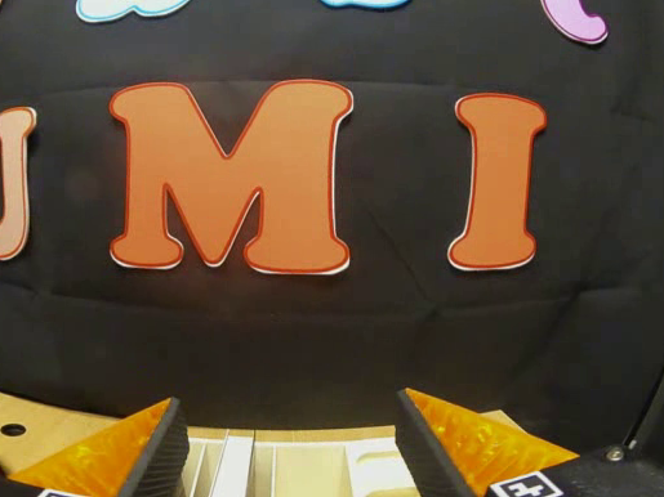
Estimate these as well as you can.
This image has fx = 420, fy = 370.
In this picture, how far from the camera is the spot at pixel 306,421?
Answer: 28.9 inches.
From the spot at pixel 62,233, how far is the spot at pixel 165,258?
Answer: 7.5 inches.
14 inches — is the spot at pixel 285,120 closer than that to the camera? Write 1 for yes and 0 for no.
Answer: 0
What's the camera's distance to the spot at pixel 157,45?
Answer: 20.3 inches.
